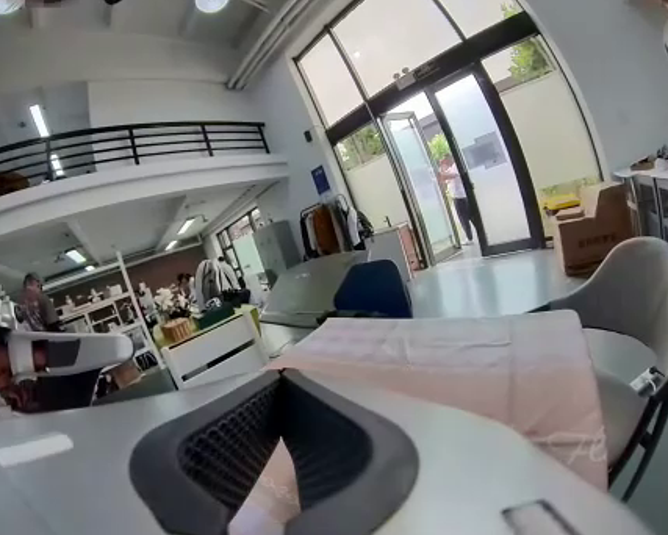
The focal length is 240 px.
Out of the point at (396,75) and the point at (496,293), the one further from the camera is the point at (396,75).
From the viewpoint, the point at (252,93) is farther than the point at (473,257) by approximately 0.87 metres.
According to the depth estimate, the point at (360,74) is 3.23 metres from the camera.
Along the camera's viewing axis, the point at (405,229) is 3.56 metres out.
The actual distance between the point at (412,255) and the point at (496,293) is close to 1.60 metres.
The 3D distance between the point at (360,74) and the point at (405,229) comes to 2.63 metres.
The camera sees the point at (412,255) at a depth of 3.69 metres.
